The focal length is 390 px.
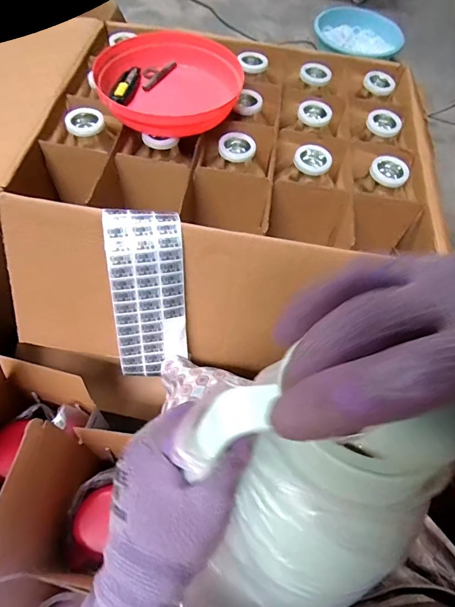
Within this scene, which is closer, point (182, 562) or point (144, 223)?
point (182, 562)

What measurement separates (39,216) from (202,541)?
478 millimetres

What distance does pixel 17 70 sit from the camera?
717mm

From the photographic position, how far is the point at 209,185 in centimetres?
58.8

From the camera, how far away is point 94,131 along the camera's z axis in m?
0.603

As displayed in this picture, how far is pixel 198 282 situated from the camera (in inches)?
20.86

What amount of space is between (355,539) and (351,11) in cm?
181.4

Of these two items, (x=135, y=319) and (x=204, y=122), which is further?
(x=204, y=122)

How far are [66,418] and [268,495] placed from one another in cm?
42.2

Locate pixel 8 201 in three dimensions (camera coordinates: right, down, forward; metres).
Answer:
(-0.284, -0.131, 0.503)

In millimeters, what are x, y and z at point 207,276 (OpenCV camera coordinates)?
(-27, -36, 526)

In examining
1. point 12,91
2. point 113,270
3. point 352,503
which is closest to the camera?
point 352,503

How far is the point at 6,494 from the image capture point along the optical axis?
0.382 m

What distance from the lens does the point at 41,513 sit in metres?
0.451

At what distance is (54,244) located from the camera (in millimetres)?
568

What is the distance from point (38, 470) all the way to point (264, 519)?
31.7cm

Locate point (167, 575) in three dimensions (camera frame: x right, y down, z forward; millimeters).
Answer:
(-31, 139, 198)

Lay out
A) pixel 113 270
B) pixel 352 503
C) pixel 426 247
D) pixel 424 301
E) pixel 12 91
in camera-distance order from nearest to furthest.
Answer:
pixel 424 301 < pixel 352 503 < pixel 113 270 < pixel 426 247 < pixel 12 91

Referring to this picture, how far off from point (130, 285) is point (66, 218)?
149 millimetres

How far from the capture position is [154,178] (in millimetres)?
586

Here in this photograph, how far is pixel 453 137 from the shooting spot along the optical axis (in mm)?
1319

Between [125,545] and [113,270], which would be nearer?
[125,545]

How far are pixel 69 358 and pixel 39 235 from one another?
0.817 feet
